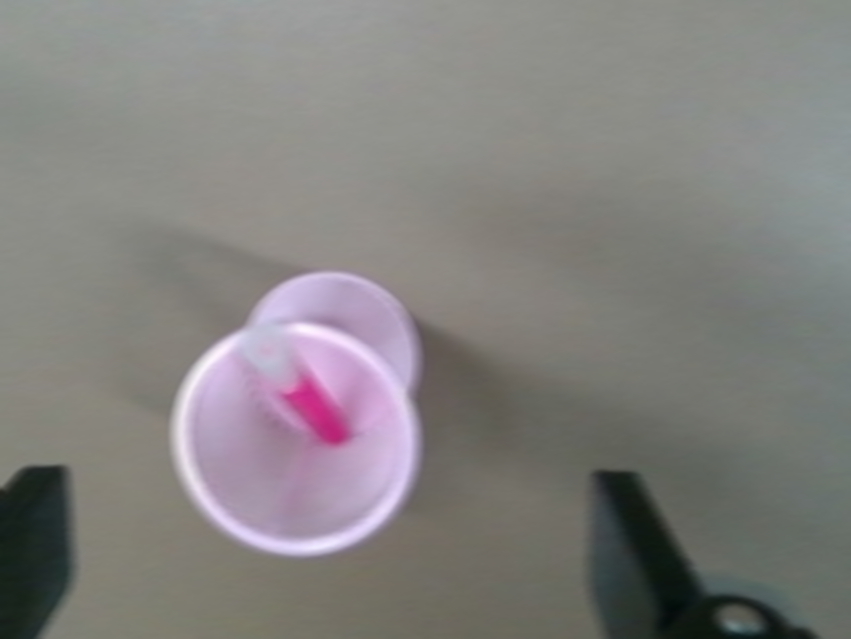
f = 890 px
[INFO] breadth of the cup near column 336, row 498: 118 mm
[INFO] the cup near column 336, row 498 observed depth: 355 mm
